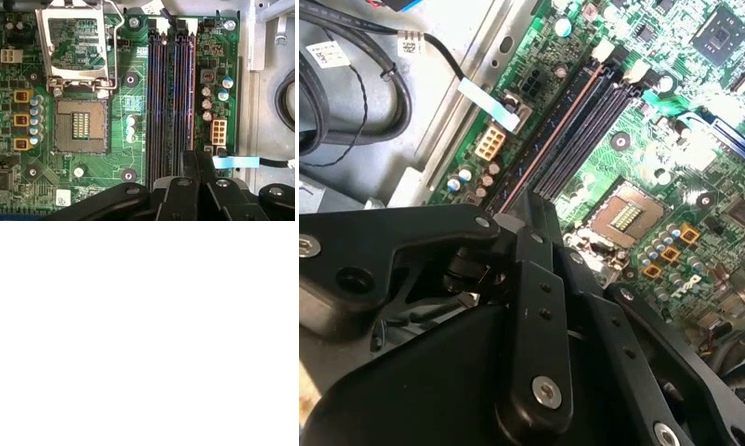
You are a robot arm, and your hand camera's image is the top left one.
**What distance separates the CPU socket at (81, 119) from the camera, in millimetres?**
240

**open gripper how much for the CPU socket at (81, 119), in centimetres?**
4.1

